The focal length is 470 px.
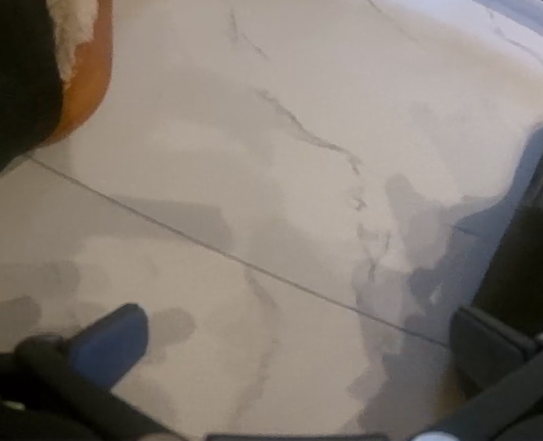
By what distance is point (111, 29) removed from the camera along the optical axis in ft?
1.117

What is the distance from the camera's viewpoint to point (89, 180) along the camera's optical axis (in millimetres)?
308

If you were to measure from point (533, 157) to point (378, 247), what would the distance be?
0.569 feet

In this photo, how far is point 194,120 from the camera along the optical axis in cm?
33.4

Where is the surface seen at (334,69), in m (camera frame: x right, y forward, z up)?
(0.050, 0.363, 0.122)

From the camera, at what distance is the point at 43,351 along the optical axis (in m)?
0.089

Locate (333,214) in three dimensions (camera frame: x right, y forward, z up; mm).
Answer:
(41, 315, 4)

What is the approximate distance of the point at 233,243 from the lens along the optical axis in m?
0.302

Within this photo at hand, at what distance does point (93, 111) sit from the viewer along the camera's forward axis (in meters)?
0.313

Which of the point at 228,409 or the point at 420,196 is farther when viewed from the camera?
the point at 420,196

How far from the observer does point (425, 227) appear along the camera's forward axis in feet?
1.040

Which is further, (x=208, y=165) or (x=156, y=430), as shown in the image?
(x=208, y=165)

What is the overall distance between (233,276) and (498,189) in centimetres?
21.4

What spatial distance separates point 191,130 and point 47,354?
261 millimetres

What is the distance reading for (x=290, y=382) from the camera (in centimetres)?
27.0

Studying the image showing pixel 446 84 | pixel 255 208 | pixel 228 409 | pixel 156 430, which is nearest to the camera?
pixel 156 430

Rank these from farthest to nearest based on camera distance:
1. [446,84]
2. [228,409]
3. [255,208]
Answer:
[446,84]
[255,208]
[228,409]

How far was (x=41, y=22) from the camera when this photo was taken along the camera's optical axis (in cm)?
25.5

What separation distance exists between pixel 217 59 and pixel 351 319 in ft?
0.733

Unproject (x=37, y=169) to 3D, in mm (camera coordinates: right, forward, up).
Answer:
(-170, 308, 35)

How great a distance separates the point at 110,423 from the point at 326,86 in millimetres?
326

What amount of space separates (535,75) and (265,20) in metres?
0.266

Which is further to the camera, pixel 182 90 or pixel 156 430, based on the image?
pixel 182 90
